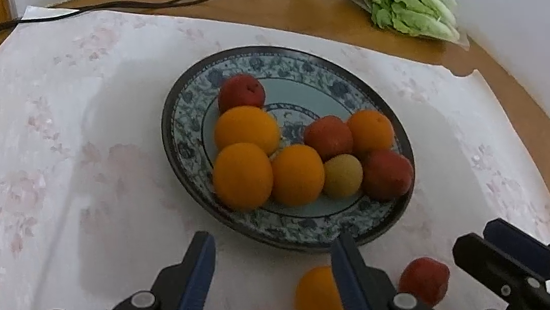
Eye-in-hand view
Between the blue-patterned plate and the orange seen at (242, 171), the one lying at greater depth is the blue-patterned plate.
To fit around the orange seen at (242, 171), the fingers should spread 3.0 cm.
The estimated depth of the white flowered cloth from the camera is 15.0 cm.
The white flowered cloth seen at (47, 197) and the orange seen at (242, 171) are 11.9 cm apart.
